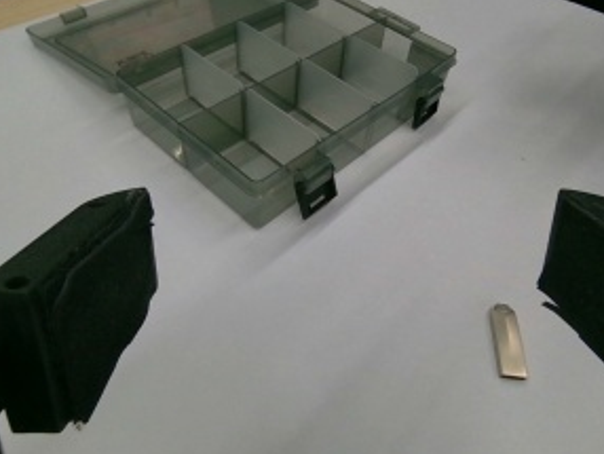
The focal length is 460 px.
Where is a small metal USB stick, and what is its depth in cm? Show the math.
Location: (503, 317)
Edge pixels: (502, 306), (513, 376)
Apparent size = √((513 - 502)² + (376 - 306)²) = 71 px
True size ≈ 3.6 cm
Distance = focal length · true size / apparent size = 460 · 3.6 / 71 = 23.3 cm
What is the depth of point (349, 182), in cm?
29.2
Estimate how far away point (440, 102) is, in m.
0.359
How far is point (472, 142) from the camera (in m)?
0.330
